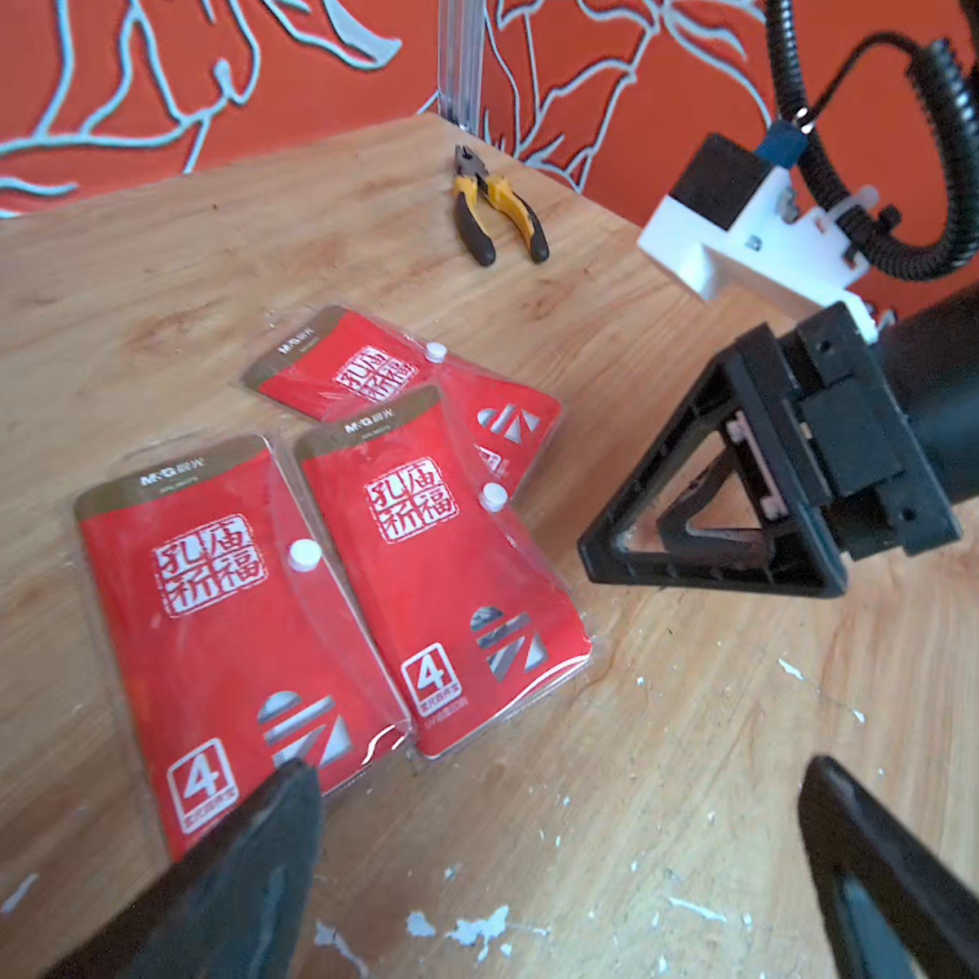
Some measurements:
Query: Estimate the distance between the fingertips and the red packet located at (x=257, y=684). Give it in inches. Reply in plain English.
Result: Straight-line range from the fingertips to the red packet located at (x=257, y=684): 6.1 inches.
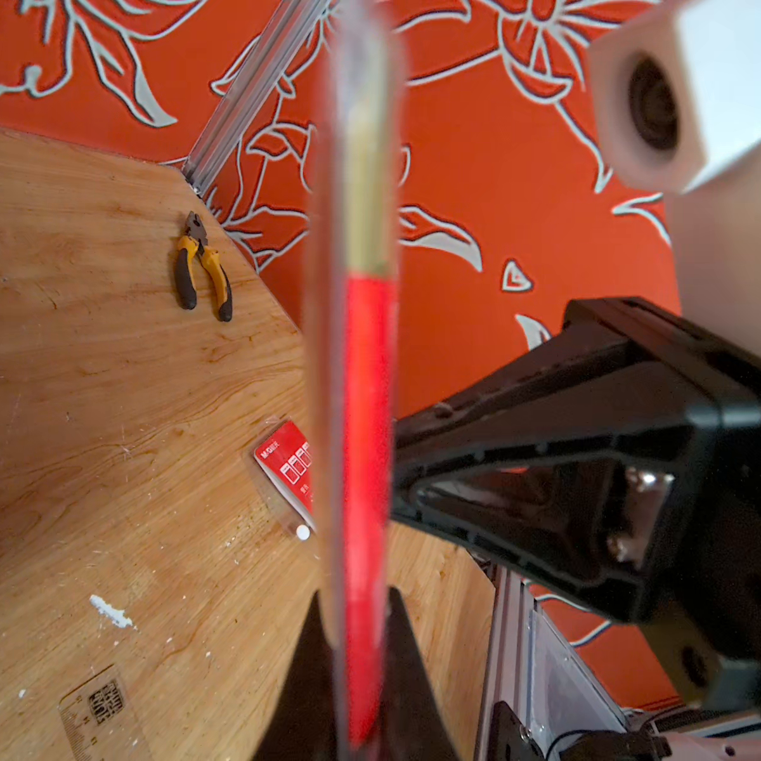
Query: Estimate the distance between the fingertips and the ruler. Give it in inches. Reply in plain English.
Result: Straight-line range from the fingertips to the ruler: 8.6 inches.
